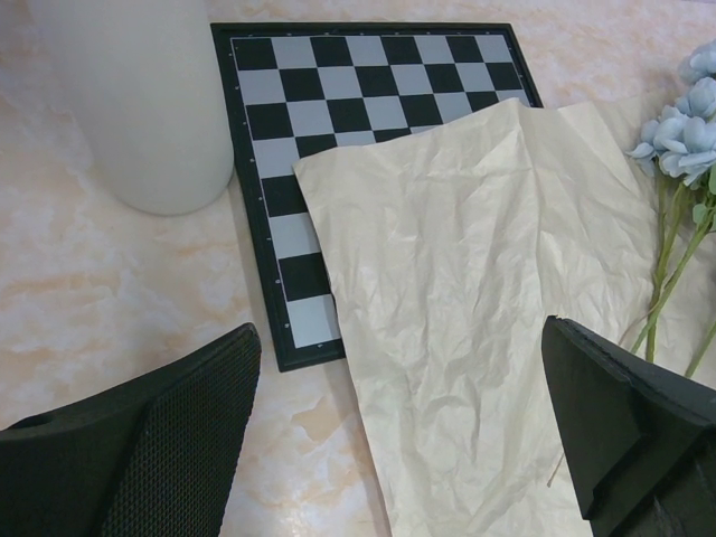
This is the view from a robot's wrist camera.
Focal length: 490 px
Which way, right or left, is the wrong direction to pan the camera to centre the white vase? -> right
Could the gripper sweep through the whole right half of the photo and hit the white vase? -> no
